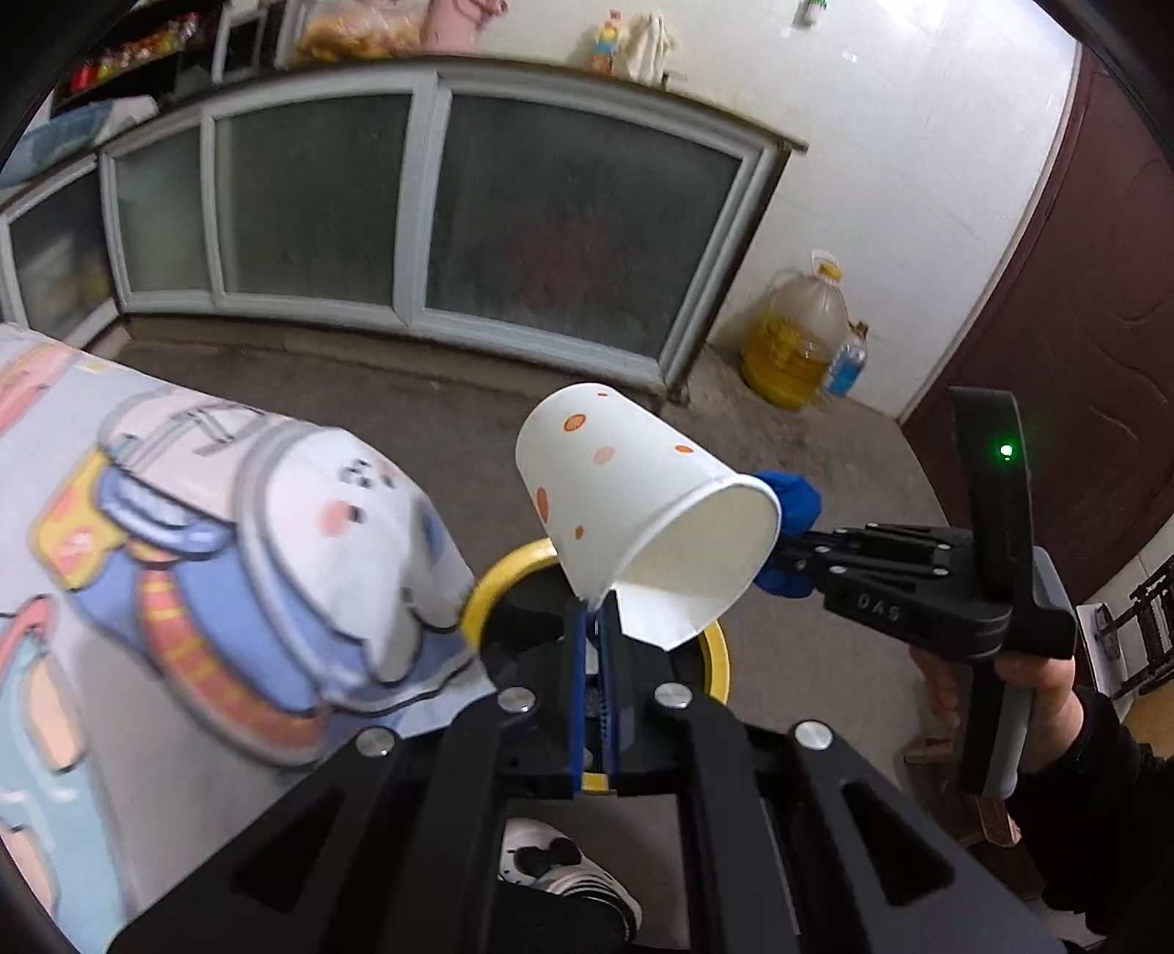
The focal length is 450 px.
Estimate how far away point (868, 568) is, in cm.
16.7
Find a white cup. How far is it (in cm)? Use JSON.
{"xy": [642, 514], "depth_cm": 11.4}
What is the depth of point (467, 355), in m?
0.969
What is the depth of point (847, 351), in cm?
126.9
